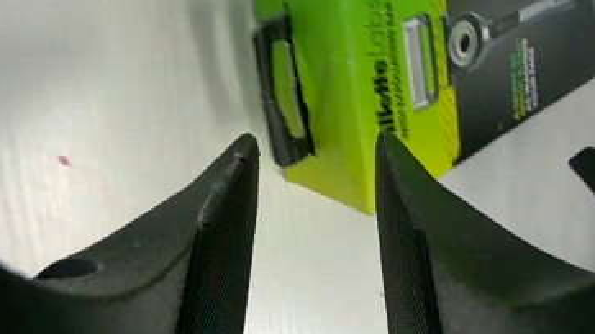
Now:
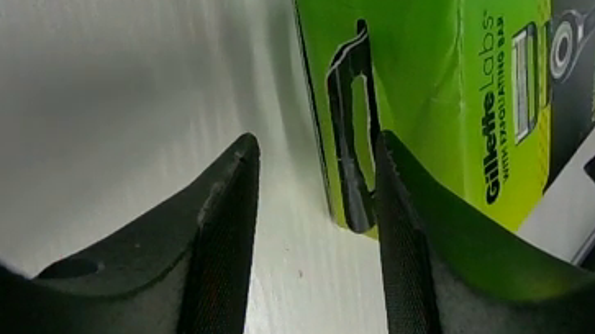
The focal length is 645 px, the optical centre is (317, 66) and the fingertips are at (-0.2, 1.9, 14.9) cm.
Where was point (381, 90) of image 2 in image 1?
[300, 55]
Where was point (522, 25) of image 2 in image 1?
[412, 13]
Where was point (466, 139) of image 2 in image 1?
[357, 92]
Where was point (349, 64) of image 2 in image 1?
[272, 31]
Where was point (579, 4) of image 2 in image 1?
[483, 10]
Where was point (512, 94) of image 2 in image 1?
[407, 67]
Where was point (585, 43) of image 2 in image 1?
[495, 44]
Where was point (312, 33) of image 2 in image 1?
[259, 16]
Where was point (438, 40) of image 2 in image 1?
[331, 12]
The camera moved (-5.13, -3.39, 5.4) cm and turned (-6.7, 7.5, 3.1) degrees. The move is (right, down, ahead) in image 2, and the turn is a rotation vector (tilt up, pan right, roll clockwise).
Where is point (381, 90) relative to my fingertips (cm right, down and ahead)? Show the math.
In image 1: (300, 55)
Lens distortion: small
Corrected for the turn = (300, 55) rotated by (6.7, -7.5, -3.1) degrees = (211, -18)
Shift in x = 211 - 381 = -170 px
Pixels from centre = 211 - 317 = -106 px
Depth = (focal length * move right - pixels from centre * move ahead) / shift = (645 * (-5.13) - (-106) * 5.4) / (-170) = (-3308.85 - (-572.4)) / (-170) = -2736.45 / (-170) = 16.1 cm
Right of the camera = (x - centre x) * depth / focal length = (381 - 317) * 16.1 / 645 = 1.6 cm
Down from the camera = (y - centre y) * depth / focal length = (90 - 66) * 16.1 / 645 = 0.6 cm
Offset = (right, down, depth) - fingertips = (1.6, 0.6, 16.1) - (-0.2, 1.9, 14.9) = (1.8, -1.3, 1.2) cm
Between the fingers? no
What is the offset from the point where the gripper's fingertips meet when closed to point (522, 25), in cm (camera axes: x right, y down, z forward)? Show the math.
In image 1: (412, 13)
Lens distortion: small
Corrected for the turn = (412, 13) rotated by (6.7, -7.5, -3.1) degrees = (323, -66)
Shift in x = 323 - 522 = -199 px
Pixels from centre = 323 - 317 = 6 px
Depth = (focal length * move right - pixels from centre * move ahead) / shift = (645 * (-5.13) - 6 * 5.4) / (-199) = (-3308.85 - 32.4) / (-199) = -3341.25 / (-199) = 16.8 cm
Right of the camera = (x - centre x) * depth / focal length = (522 - 317) * 16.8 / 645 = 5.3 cm
Down from the camera = (y - centre y) * depth / focal length = (25 - 66) * 16.8 / 645 = -1.1 cm
Offset = (right, down, depth) - fingertips = (5.3, -1.1, 16.8) - (-0.2, 1.9, 14.9) = (5.5, -3.0, 1.9) cm
Between the fingers? no
